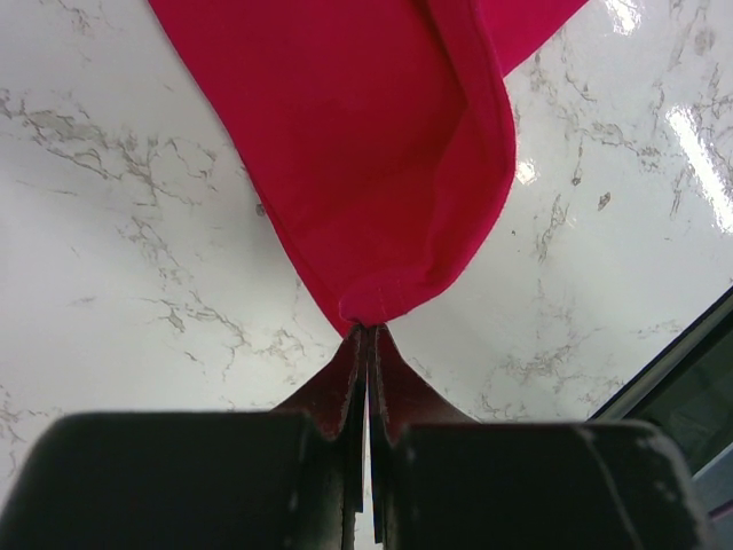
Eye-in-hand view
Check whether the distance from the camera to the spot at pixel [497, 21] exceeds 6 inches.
Yes
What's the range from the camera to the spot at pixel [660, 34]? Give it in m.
0.227 metres
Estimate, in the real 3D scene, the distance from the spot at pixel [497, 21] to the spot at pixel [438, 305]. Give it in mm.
144 millimetres
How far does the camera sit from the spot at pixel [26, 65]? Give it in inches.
6.6 inches
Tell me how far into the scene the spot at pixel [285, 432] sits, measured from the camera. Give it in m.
0.033 metres
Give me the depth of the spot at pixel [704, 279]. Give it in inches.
12.1 inches
